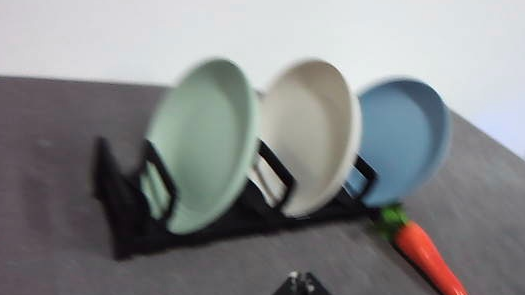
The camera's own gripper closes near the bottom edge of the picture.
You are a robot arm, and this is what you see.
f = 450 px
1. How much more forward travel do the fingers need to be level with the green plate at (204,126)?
The fingertips would draw level with the green plate at (204,126) after a forward move of 41.3 cm.
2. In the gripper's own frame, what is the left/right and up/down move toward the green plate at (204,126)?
To line the gripper up with the green plate at (204,126) in its own frame, it should move 11.4 cm to the left and 3.8 cm down.
